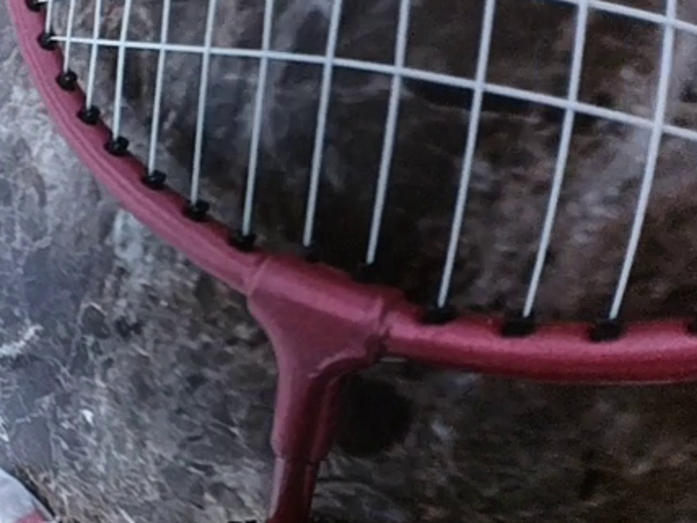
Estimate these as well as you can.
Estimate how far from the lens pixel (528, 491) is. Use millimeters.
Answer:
~74 millimeters
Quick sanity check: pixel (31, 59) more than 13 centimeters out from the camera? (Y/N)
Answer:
N
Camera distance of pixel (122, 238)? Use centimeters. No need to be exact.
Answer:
~10 centimeters
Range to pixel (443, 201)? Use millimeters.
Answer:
~71 millimeters
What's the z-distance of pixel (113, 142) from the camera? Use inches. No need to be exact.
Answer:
~4 inches
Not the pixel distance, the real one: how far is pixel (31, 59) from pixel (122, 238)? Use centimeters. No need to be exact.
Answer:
~4 centimeters
